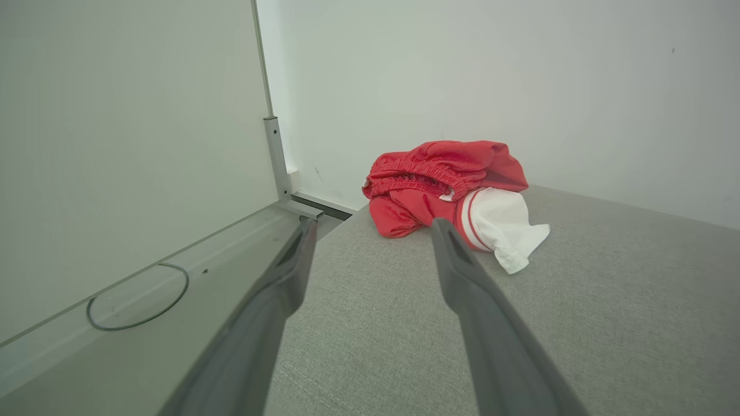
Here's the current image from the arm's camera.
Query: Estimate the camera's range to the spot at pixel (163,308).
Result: The depth of the spot at pixel (163,308) is 0.720 m.
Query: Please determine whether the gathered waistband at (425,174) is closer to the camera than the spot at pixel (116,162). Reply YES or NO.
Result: YES
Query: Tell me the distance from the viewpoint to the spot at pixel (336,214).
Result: The spot at pixel (336,214) has a depth from the camera of 1.029 m.
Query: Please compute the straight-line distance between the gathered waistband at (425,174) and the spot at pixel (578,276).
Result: The distance separating the gathered waistband at (425,174) and the spot at pixel (578,276) is roughly 0.209 m.
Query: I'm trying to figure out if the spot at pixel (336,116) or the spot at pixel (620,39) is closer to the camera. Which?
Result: Of the spot at pixel (336,116) and the spot at pixel (620,39), nearest the camera position is the spot at pixel (620,39).
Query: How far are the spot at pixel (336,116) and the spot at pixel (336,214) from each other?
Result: Measured point to point, the spot at pixel (336,116) and the spot at pixel (336,214) are 0.341 m apart.
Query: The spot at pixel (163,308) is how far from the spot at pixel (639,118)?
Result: The distance from the spot at pixel (639,118) to the spot at pixel (163,308) is 1.162 m.
